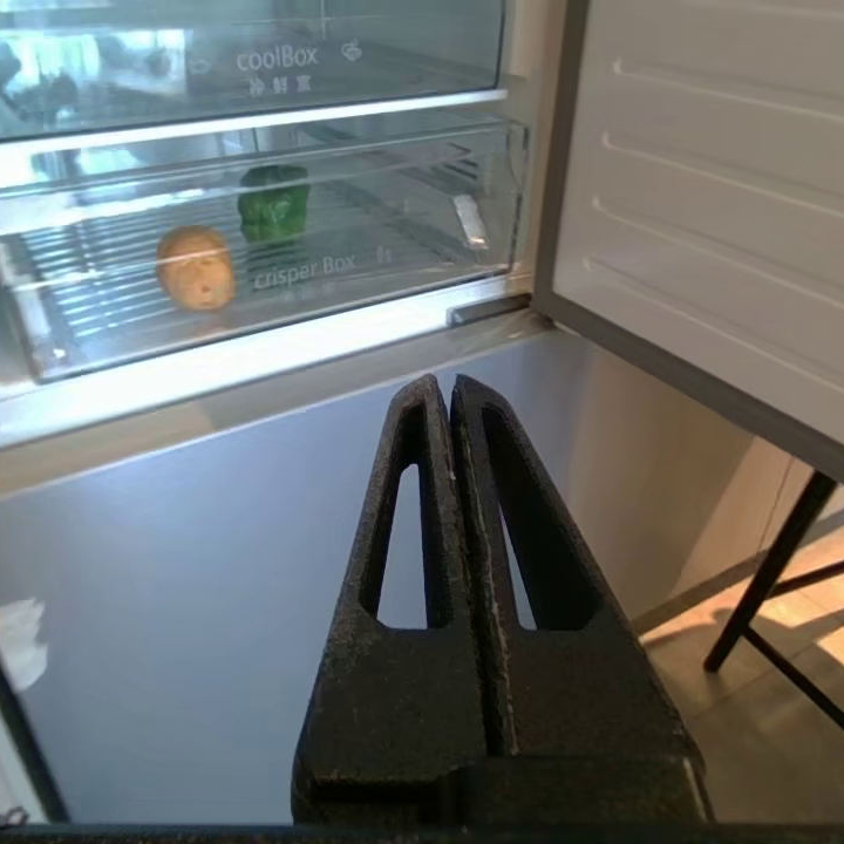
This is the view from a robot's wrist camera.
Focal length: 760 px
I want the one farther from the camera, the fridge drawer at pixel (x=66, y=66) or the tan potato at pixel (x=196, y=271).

tan potato

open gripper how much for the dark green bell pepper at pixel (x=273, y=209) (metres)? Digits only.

0.057

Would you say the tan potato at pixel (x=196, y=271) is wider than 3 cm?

yep

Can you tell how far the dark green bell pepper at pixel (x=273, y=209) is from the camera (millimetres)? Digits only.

639

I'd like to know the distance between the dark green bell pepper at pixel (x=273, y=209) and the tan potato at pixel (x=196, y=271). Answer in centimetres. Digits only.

8.4

